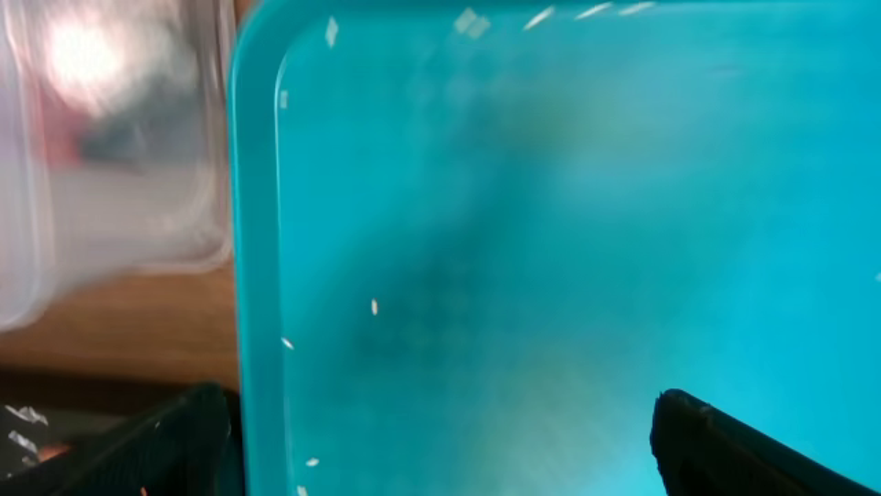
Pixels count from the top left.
sideways and vertical correction to aim the gripper at the teal tray seen at x=558, y=186 in centimetres? Answer in a sentence.
Depth aside, aligning with the teal tray seen at x=558, y=186 needs a move of 5.0 cm right and 1.4 cm up.
Along the viewing direction, how far away is the teal tray seen at x=558, y=186 in centimetres? Answer in a sentence.
The distance from the camera to the teal tray seen at x=558, y=186 is 18.7 cm.
